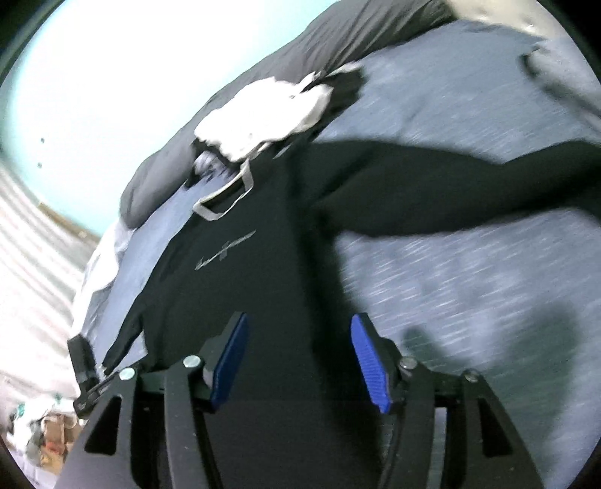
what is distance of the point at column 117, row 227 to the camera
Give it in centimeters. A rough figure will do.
About 121cm.
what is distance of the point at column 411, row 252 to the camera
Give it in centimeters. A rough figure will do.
About 18cm.
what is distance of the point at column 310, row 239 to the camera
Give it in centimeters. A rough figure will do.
About 25cm.
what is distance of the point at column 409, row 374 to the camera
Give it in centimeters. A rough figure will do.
About 7cm.
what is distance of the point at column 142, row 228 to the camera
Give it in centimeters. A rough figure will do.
About 106cm.
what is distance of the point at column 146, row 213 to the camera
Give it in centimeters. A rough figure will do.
About 103cm.
